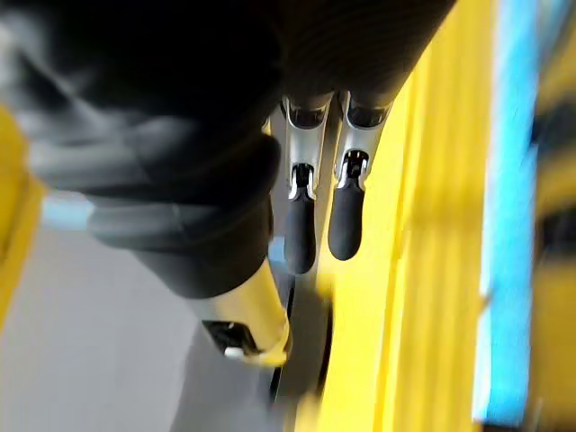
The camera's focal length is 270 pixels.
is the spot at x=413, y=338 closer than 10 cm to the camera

no

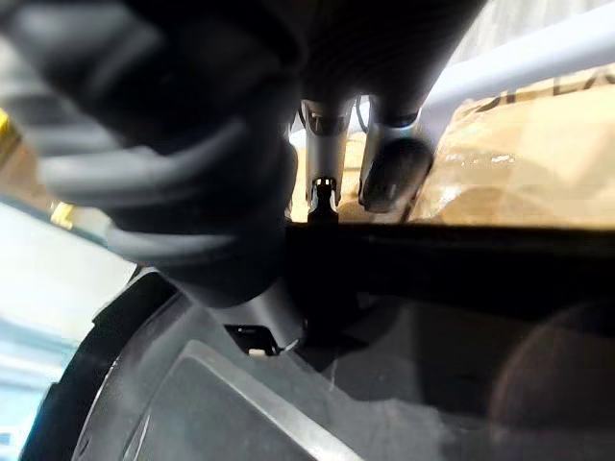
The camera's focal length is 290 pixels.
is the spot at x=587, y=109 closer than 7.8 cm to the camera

no

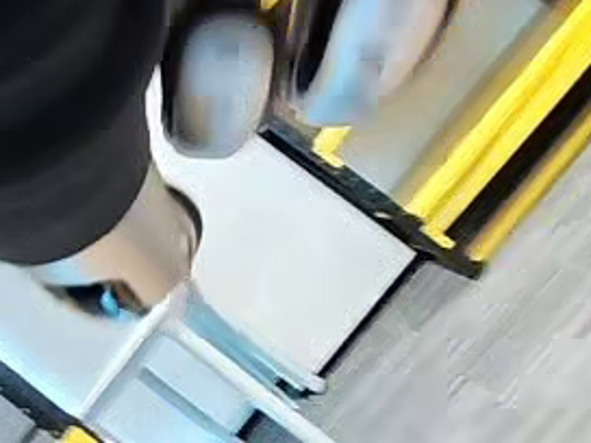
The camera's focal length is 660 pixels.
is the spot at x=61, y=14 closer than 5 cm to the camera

no

